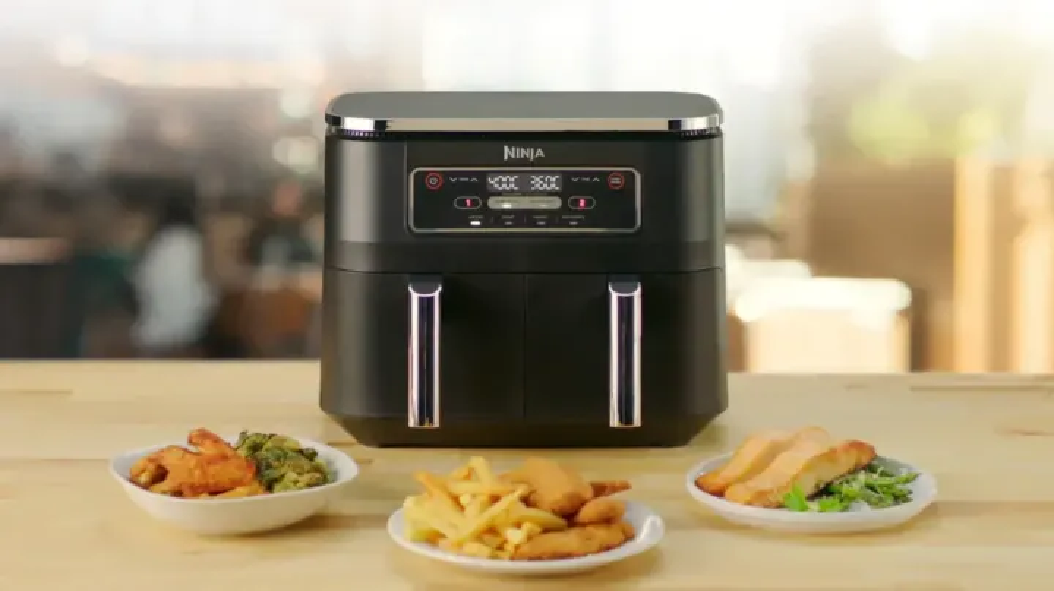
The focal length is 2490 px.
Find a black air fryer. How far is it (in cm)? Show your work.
Location: (523, 268)
Endpoints: (327, 268), (722, 268)
Span in pixels = 722 − 327 = 395 px
Real span ≈ 38.5 cm
Distance from the camera = focal length × real span ÷ span in pixels = 2490 × 38.5 ÷ 395 = 242.7 cm
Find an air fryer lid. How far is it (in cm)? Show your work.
Location: (524, 113)
Endpoints: (328, 113), (720, 113)
Span in pixels = 720 − 328 = 392 px
Real span ≈ 38.5 cm
Distance from the camera = focal length × real span ÷ span in pixels = 2490 × 38.5 ÷ 392 = 244.6 cm
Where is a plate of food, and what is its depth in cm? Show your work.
Location: (523, 520)
Endpoints: (391, 517), (663, 525)
Span in pixels = √((663 − 391)² + (525 − 517)²) = 272 px
Real span ≈ 22.5 cm
Distance from the camera = focal length × real span ÷ span in pixels = 2490 × 22.5 ÷ 272 = 206.0 cm
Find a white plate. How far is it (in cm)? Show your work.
Location: (564, 566)
Endpoints: (397, 543), (658, 543)
Span in pixels = 658 − 397 = 261 px
Real span ≈ 21.5 cm
Distance from the camera = focal length × real span ÷ span in pixels = 2490 × 21.5 ÷ 261 = 205.1 cm
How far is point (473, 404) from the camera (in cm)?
244.1
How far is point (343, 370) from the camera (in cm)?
244.9
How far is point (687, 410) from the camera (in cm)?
244.8
